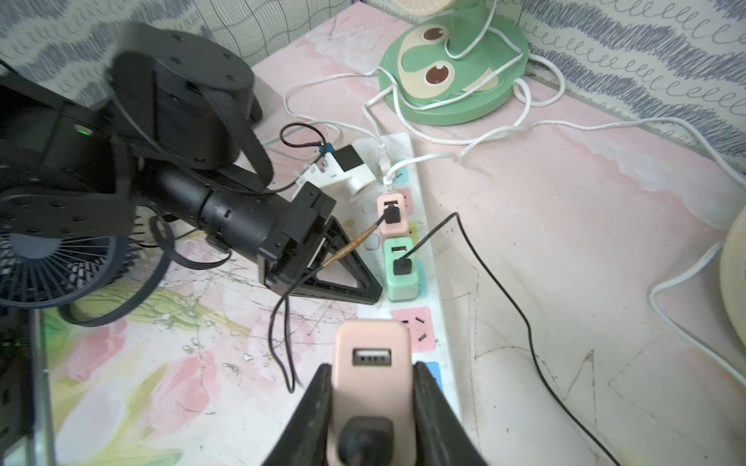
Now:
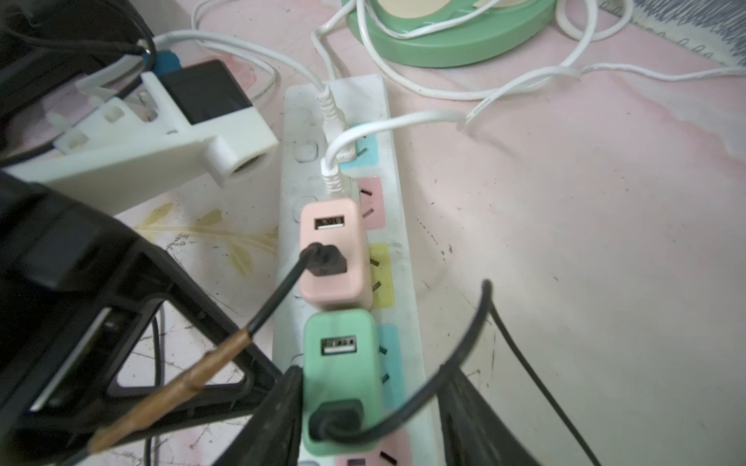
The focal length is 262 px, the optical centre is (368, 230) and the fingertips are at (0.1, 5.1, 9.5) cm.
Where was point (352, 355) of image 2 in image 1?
[404, 252]
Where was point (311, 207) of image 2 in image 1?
[381, 197]
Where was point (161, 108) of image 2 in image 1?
[329, 166]
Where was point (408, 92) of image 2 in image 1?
[424, 141]
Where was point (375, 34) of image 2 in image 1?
[403, 107]
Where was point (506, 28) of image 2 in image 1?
[483, 102]
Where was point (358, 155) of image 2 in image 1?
[397, 177]
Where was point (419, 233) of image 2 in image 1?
[433, 220]
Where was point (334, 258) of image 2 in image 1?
[396, 213]
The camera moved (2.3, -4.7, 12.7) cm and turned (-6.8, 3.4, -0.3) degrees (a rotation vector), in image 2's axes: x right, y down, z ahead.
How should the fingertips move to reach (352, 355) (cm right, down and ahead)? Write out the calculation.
Match in image 1: (404, 252)
Lens distortion: small
Without the rotation = (404, 252) rotated by (6.8, -3.4, 0.3) degrees = (388, 221)
Parallax in y = 221 − 355 = -134 px
Pixels from centre = 221 − 230 = -9 px
Depth = (focal length × move down − pixels from centre × move ahead) / parallax = (262 × (-4.7) − (-9) × 12.7) / (-134) = (-1231.4 − (-114.3)) / (-134) = -1117.1 / (-134) = 8.3 cm
Right of the camera ≈ -0.5 cm
Down from the camera ≈ 3.7 cm
From the fingertips = (right, down, depth) − fingertips = (-0.5, 3.7, 8.3) − (0.1, 5.1, 9.5) = (-0.6, -1.4, -1.2) cm
If I closed now, would that point be between the fingertips? maybe
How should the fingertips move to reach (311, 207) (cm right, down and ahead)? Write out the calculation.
Match in image 1: (381, 197)
Lens distortion: small
Without the rotation = (381, 197) rotated by (6.8, -3.4, 0.3) degrees = (366, 165)
Parallax in x = 366 − 311 = 55 px
Pixels from centre = 366 − 368 = -2 px
Depth = (focal length × move right − pixels from centre × move ahead) / parallax = (262 × 2.3 − (-2) × 12.7) / 55 = (602.6 − (-25.4)) / 55 = 628 / 55 = 11.4 cm
Right of the camera = (x − centre x) × depth / focal length = (311 − 368) × 11.4 / 262 = -2.5 cm
Down from the camera = (y − centre y) × depth / focal length = (207 − 230) × 11.4 / 262 = -1.0 cm
From the fingertips = (right, down, depth) − fingertips = (-2.5, -1.0, 11.4) − (0.1, 5.1, 9.5) = (-2.6, -6.1, 1.9) cm
If I closed now, would that point be between the fingertips? no
